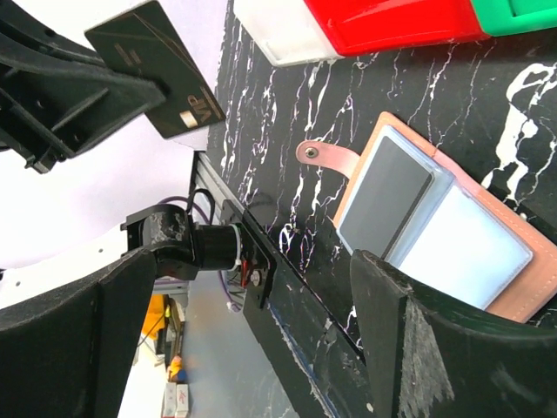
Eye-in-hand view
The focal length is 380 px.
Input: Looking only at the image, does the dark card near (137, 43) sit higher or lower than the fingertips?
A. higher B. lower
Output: A. higher
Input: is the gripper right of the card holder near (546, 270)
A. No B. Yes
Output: A. No
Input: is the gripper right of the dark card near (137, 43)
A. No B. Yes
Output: B. Yes
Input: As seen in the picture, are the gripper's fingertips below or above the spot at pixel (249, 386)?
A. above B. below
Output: A. above
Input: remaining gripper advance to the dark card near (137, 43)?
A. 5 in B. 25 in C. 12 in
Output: A. 5 in
